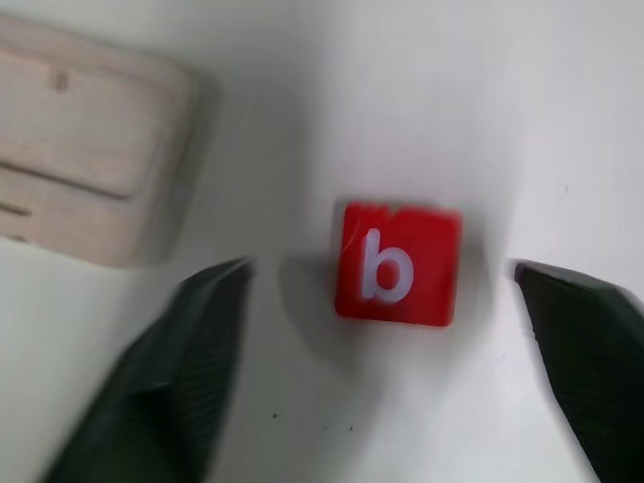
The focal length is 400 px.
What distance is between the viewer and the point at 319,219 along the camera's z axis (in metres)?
0.126

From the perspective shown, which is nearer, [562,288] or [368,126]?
[562,288]

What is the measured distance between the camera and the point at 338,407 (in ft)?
0.392

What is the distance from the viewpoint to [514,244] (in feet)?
0.399

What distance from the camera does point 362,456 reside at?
11.9 cm

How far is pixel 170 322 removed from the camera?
6.6 cm

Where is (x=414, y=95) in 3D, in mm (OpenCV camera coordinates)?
(32, -48, 129)

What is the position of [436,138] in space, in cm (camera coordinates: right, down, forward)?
(3.9, -3.3, 12.7)

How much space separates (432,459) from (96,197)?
132 mm

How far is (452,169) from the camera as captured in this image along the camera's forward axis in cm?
12.5

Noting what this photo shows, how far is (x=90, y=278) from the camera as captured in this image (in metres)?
0.125

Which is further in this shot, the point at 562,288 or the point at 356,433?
the point at 356,433

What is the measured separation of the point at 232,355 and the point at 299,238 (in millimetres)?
51

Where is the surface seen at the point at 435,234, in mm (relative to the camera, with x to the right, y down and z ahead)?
(33, -2, 110)

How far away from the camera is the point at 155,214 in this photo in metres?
0.124

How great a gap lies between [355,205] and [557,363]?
2.49 inches

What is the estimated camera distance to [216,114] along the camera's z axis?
0.422ft

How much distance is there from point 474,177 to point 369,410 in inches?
3.13

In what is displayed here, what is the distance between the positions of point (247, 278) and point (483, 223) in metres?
0.076

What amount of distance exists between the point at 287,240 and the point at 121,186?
0.055m
